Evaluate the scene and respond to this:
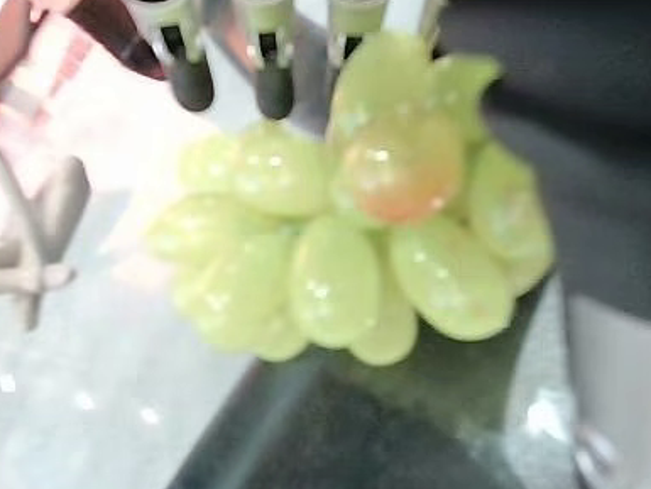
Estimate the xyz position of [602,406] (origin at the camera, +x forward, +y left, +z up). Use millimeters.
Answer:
(70, -36, -21)

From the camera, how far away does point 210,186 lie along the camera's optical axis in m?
0.151

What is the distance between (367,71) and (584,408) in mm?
89

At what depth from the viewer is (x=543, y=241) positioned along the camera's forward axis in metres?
0.120

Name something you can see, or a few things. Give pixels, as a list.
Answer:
- grapes (340, 236)

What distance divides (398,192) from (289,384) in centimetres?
8.0

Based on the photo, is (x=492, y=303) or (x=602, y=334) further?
(x=492, y=303)

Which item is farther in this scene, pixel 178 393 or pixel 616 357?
pixel 178 393

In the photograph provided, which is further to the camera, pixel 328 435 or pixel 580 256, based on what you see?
pixel 328 435

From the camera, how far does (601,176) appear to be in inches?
2.09

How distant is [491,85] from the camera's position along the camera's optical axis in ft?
0.200

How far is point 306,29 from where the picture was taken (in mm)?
231

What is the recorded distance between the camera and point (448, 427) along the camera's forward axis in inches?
5.00

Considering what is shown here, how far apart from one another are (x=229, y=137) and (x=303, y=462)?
95 mm

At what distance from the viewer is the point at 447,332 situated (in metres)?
0.127

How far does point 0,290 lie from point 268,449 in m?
0.247

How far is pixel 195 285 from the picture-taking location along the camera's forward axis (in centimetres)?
14.5

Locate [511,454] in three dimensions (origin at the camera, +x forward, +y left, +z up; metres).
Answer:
(0.115, -0.040, -0.045)
